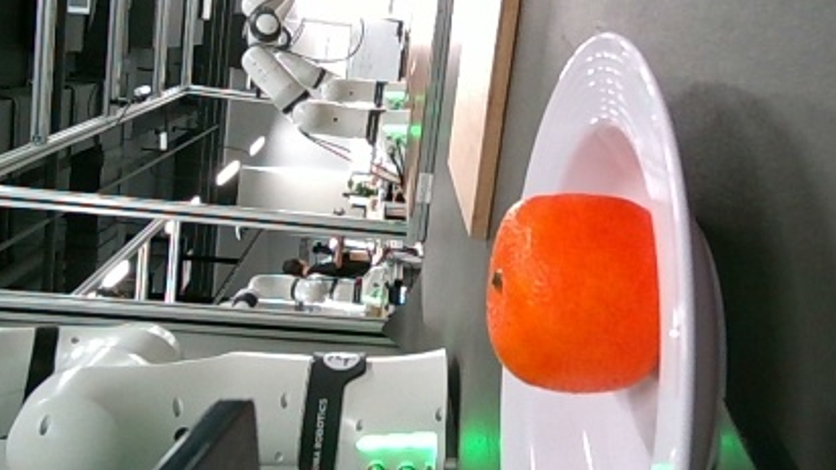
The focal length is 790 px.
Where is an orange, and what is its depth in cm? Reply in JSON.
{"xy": [574, 273], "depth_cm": 23.2}
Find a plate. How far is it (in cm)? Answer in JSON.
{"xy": [603, 468], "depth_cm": 28.0}
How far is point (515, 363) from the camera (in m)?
0.250
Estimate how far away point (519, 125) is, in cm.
60.7
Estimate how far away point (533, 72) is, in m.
0.571
